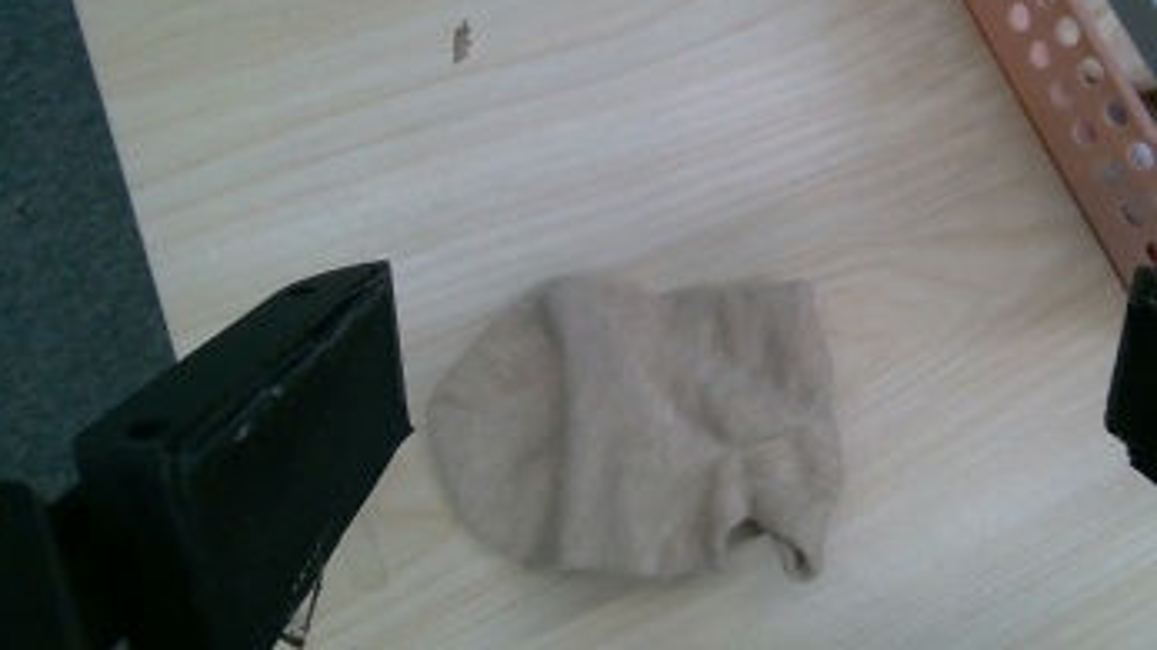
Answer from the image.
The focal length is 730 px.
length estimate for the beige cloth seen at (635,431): 12.1 cm.
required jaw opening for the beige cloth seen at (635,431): 8.4 cm.
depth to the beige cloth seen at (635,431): 22.1 cm.
